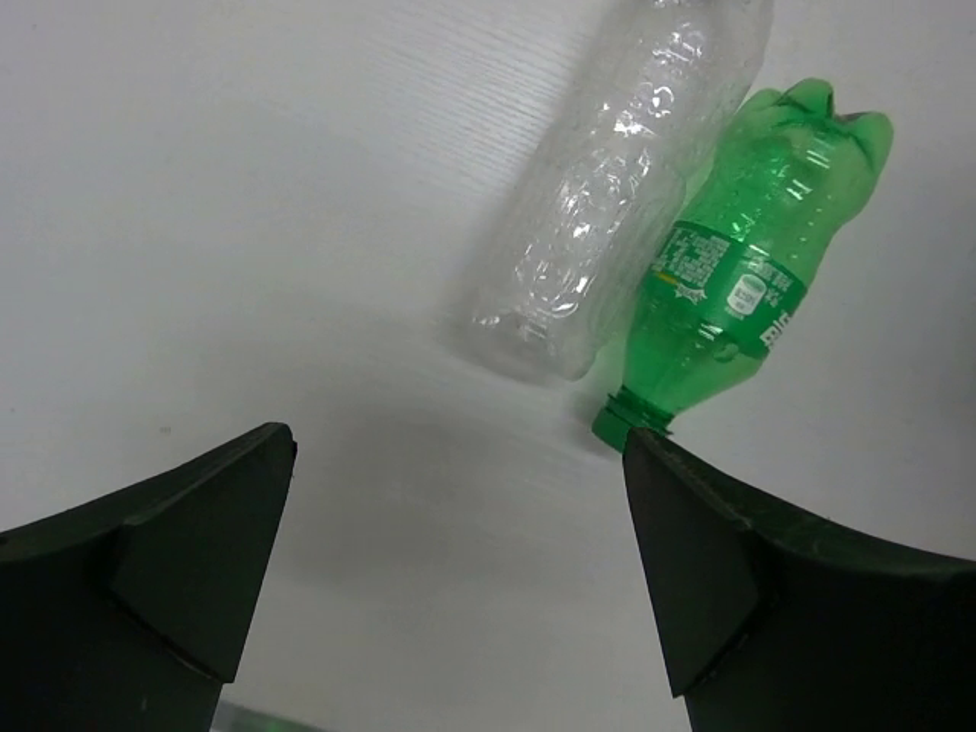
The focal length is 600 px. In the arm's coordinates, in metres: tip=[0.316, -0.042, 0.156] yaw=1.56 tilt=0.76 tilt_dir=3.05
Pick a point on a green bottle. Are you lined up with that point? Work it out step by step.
Green bottle: pixel (798, 168)
Where the gripper would land, going straight down: (447, 369)
Gap right in the picture ≈ 0.132 m
Gap up in the picture ≈ 0.082 m
Picture right, in the arm's axes = (cos(yaw), sin(yaw)) = (cos(1.56), sin(1.56)) = (0.011, 1.000)
Picture up, in the arm's axes = (-sin(yaw), cos(yaw)) = (-1.000, 0.011)
Move = gap right · picture right + gap up · picture up = 0.132 · (0.011, 1.000) + 0.082 · (-1.000, 0.011) = (-0.081, 0.133) m
Target = tip + move = (0.316, -0.042) + (-0.081, 0.133) = (0.235, 0.091) m
Distance to move = √((-0.081)² + 0.133²) = 0.156 m
Lined up (within 0.02 m)? 0.156 ≥ 0.02, so no
